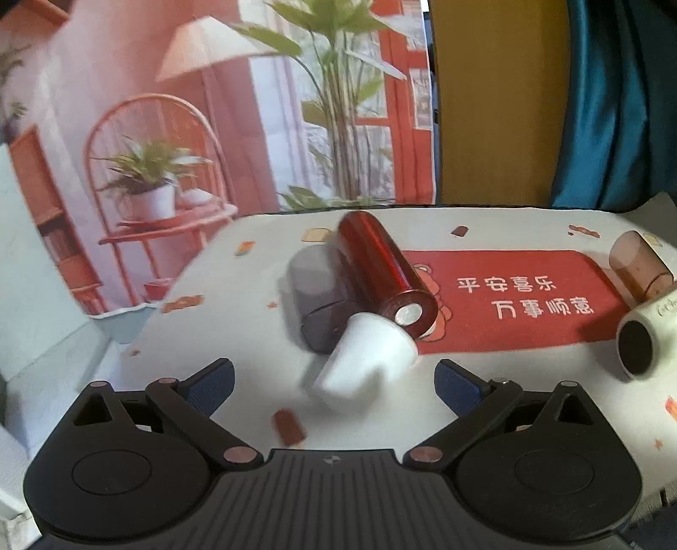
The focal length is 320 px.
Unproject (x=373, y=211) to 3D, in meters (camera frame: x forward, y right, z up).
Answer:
(0.526, 0.067, 0.127)

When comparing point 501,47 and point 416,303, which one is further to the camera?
point 501,47

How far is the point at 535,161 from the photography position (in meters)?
0.494

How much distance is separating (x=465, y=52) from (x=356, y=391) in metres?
0.647

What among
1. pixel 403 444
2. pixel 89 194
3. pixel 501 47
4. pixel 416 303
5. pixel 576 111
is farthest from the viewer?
pixel 89 194

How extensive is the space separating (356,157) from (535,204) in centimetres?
40.7

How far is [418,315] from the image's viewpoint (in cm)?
27.7

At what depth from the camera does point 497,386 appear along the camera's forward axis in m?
0.090

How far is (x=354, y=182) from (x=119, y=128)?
1.970 ft

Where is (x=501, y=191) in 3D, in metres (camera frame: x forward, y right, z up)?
(0.592, 0.361, 0.204)

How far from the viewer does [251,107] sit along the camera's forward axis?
0.588 m

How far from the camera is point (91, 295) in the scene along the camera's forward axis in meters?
0.841

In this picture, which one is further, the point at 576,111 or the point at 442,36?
the point at 442,36

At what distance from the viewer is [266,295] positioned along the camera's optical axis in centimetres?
37.7

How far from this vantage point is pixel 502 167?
561 millimetres

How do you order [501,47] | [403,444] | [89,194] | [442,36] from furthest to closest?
[89,194], [442,36], [501,47], [403,444]

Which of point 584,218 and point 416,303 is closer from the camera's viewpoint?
point 416,303

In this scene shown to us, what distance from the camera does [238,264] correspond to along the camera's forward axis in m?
0.444

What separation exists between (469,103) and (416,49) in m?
0.167

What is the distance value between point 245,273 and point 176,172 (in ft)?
1.415

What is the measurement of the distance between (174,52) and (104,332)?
99.4 centimetres

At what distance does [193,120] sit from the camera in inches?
23.14

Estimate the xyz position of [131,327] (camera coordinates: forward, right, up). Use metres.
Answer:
(0.960, -0.724, -0.148)
